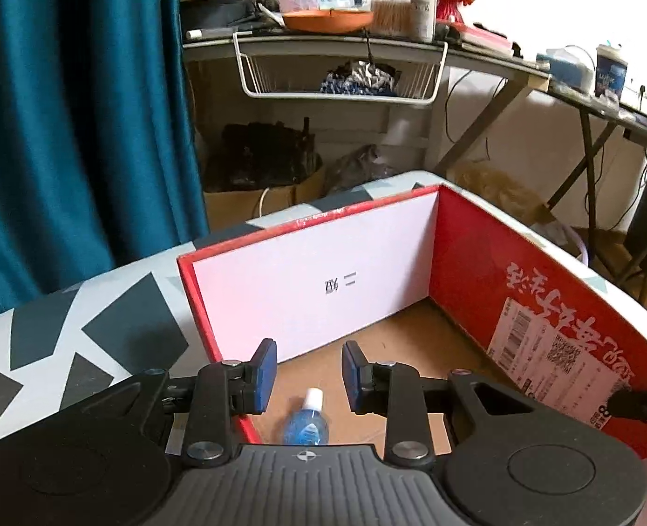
**Question:** What depth would a depth sensor at the camera report for pixel [355, 267]?
**Answer:** That's 27 centimeters.

**Question:** Estimate the distance between the camera and pixel [31, 400].
**Answer:** Looks like 22 centimeters.

**Question:** If I'm looking through this camera, how far away is pixel [54, 250]?
**Answer:** The depth is 32 centimeters.

**Question:** Between pixel [523, 161] and pixel [54, 250], how far is it?
**Answer:** Somewhere around 143 centimeters.

**Question:** How far apart are pixel [31, 400] and pixel [334, 107] in real space, point to point?
**Answer:** Looks like 107 centimeters.

**Question:** From where this photo was taken, how far away is pixel [523, 161]?
**Answer:** It's about 116 centimeters away.

**Question:** Quick one: depth of pixel [334, 107]?
**Answer:** 103 centimeters or so.

**Question:** How much distance separates the camera from pixel [474, 176]?
**Answer:** Its depth is about 106 centimeters.

